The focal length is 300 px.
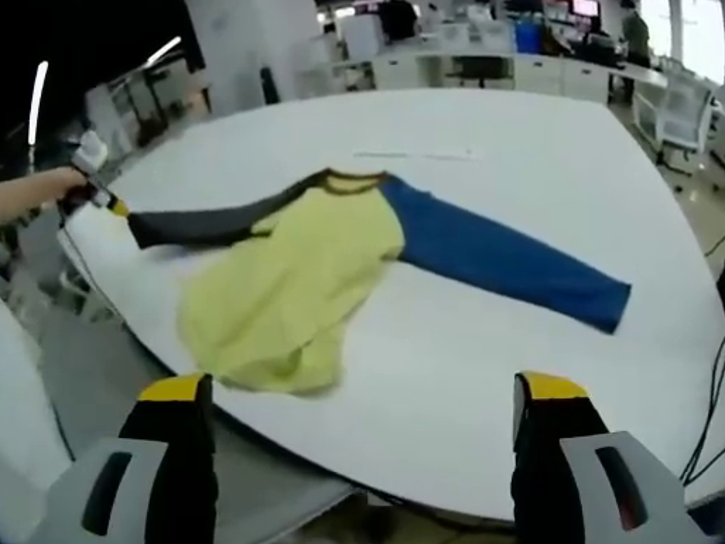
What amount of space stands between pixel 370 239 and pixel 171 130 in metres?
5.84

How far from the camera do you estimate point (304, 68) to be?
2432mm

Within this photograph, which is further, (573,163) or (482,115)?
(482,115)

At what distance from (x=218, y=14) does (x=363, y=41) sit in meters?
1.72

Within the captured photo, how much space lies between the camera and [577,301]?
0.29m

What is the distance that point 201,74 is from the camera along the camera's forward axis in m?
2.60

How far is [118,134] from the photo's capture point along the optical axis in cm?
362.9

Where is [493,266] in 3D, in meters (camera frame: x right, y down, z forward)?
(0.165, -0.005, 0.353)

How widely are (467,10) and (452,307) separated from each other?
6.21m

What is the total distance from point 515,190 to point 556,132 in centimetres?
33.9

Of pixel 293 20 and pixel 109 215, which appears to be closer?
pixel 109 215

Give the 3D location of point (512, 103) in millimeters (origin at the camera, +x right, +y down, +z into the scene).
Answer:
(483, -527, 762)

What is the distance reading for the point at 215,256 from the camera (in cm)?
49.3

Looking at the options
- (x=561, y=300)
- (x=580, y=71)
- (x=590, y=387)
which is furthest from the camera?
(x=580, y=71)

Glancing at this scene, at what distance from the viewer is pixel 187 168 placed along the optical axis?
3.064 ft

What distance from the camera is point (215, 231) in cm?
53.8

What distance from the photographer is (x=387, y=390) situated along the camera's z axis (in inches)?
11.01

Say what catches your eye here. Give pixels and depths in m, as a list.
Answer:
- white table (509, 175): 0.486 m
- garment (325, 260): 0.402 m
